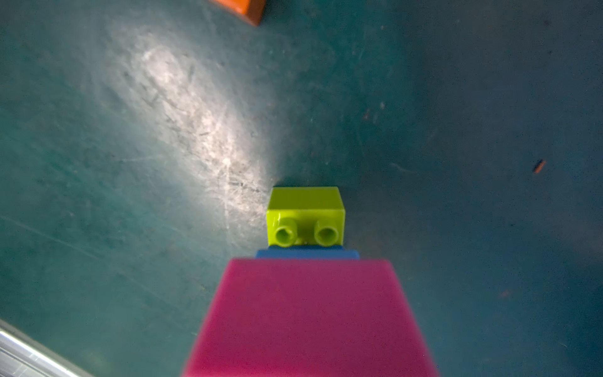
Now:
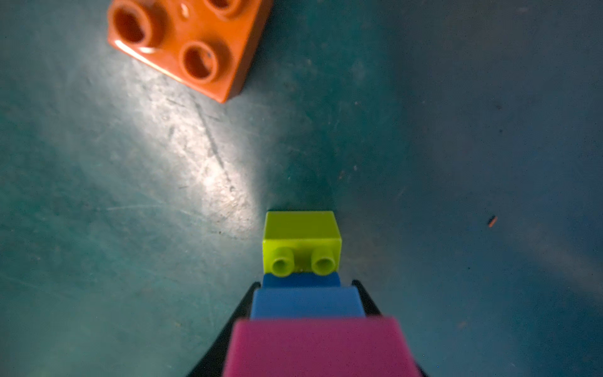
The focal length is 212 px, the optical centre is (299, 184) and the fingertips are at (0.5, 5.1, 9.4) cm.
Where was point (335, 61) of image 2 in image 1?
out of view
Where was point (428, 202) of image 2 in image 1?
[464, 145]
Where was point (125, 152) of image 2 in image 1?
[148, 97]
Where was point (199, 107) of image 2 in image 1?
[219, 39]
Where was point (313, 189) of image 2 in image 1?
[338, 132]
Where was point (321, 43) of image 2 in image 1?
out of view
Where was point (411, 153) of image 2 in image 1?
[445, 85]
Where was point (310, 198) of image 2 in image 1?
[334, 142]
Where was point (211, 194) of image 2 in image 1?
[232, 141]
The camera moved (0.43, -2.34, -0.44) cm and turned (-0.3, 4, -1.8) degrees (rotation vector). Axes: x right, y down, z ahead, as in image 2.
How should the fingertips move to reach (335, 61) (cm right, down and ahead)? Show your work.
In image 1: out of view, so can't triangulate
Estimated depth ≈ 7.7 cm
Right of the camera ≈ 1.3 cm
Down from the camera ≈ -4.2 cm
From the fingertips = (right, down, depth) - fingertips = (1.3, -4.2, 7.7) - (0.5, 5.1, 9.4) = (0.8, -9.3, -1.7) cm
Between the fingers? no
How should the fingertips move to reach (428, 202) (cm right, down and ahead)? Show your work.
In image 1: (464, 145)
Lens distortion: small
With the camera's turn undone = (464, 145) rotated by (0.3, -4, 1.8) degrees = (443, 151)
Disparity in y = 151 - 202 = -51 px
Pixels from centre = 151 - 184 = -33 px
Depth = (focal length * move down - pixels from centre * move ahead) / disparity = (212 * (-2.34) - (-33) * (-0.44)) / (-51) = (-496.08 - 14.52) / (-51) = -510.6 / (-51) = 10.0 cm
Right of the camera = (x - centre x) * depth / focal length = (428 - 299) * 10.0 / 212 = 6.1 cm
Down from the camera = (y - centre y) * depth / focal length = (202 - 184) * 10.0 / 212 = 0.8 cm
From the fingertips = (right, down, depth) - fingertips = (6.1, 0.8, 10.0) - (0.5, 5.1, 9.4) = (5.6, -4.3, 0.6) cm
Between the fingers? no
